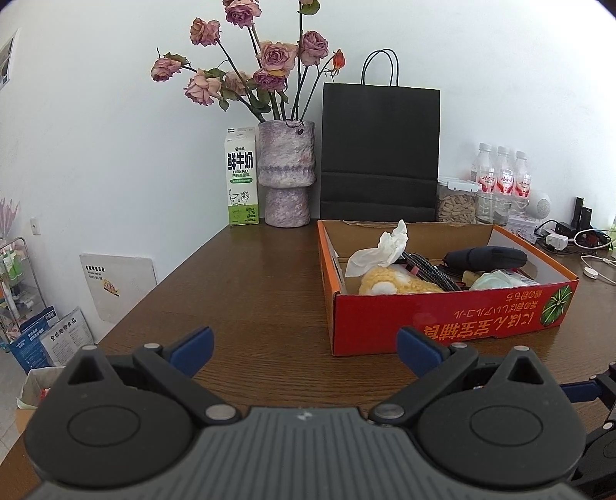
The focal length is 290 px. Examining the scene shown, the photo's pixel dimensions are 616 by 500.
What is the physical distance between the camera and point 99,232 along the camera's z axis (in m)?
0.869

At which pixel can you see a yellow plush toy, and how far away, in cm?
(392, 285), 28.2 cm

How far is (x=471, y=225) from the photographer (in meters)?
0.444

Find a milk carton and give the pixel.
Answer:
(241, 177)

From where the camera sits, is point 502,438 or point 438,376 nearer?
point 502,438

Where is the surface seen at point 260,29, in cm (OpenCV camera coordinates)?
(-11.6, -58.7, 56.1)

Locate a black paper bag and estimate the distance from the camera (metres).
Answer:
(380,153), 0.561 metres

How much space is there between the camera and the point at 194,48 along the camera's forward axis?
59.6 centimetres

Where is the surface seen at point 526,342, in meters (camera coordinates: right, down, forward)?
(0.258, 0.099, 0.252)

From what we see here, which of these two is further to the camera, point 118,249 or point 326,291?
point 118,249

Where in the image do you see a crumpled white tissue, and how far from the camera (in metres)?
(379, 250), 0.314 metres

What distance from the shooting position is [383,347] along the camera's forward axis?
0.260m

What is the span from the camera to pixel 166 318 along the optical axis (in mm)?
321

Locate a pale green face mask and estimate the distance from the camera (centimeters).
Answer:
(496, 279), 26.7 centimeters

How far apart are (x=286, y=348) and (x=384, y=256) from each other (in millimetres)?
143

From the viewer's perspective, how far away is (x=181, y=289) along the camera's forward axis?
1.281ft

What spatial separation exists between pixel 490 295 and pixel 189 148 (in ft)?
2.539

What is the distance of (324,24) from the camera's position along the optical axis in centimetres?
54.3

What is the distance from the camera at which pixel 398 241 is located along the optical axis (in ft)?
1.048

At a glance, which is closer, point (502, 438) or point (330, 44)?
point (502, 438)

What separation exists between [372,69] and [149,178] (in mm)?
702

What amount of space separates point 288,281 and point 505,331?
0.298 metres
